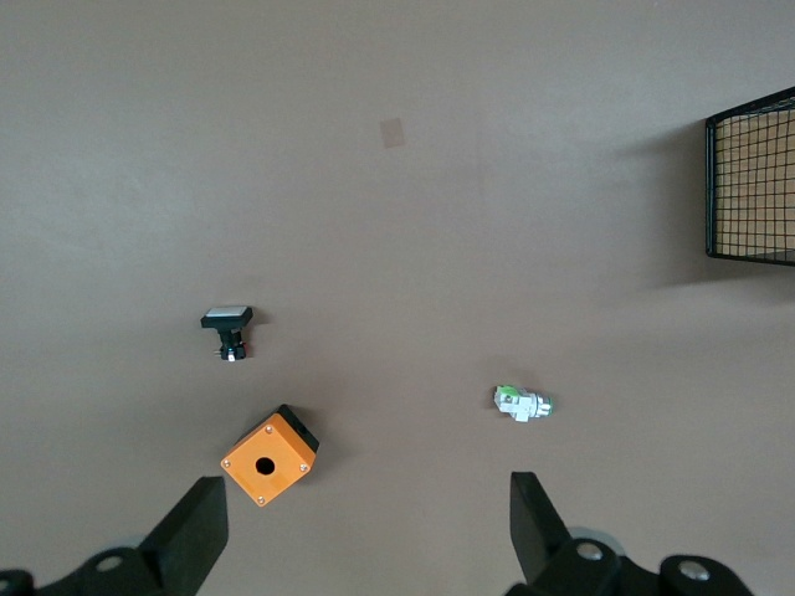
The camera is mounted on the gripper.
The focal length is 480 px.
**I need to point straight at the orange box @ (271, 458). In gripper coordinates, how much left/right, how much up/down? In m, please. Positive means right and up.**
(-0.135, -0.143)

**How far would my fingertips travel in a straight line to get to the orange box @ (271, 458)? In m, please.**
0.410

